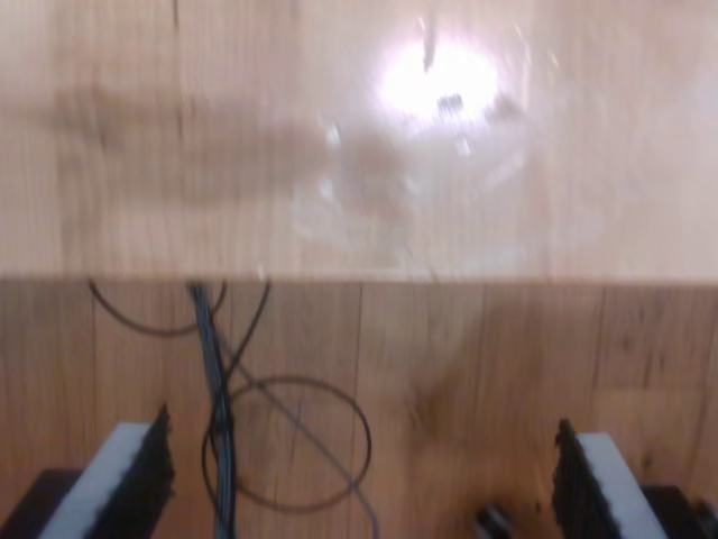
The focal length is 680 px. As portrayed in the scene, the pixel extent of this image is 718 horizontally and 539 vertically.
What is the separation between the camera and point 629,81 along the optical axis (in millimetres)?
263

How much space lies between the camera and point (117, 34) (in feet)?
0.785

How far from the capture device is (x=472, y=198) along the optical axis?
0.270 meters

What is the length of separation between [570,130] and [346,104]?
0.286 feet

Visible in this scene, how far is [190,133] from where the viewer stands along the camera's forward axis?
250mm

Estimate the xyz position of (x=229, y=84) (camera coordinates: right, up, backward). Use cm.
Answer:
(-5.0, 6.6, -24.9)

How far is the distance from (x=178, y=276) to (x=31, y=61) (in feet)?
0.293

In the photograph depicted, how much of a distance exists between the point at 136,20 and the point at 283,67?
52 millimetres

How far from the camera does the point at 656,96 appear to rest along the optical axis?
264mm

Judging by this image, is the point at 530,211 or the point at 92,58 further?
the point at 530,211

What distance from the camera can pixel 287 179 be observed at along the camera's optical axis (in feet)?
0.848

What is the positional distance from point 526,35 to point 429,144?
53 mm

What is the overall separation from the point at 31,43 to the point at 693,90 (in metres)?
0.242

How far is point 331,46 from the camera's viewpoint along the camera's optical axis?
25.2 centimetres

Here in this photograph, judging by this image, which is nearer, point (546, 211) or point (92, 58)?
point (92, 58)

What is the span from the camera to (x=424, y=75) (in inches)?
10.18

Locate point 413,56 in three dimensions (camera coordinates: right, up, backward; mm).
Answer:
(17, 79, -257)

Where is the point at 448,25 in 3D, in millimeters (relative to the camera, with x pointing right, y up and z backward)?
(30, 90, -257)

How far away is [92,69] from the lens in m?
0.240

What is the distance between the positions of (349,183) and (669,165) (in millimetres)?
126
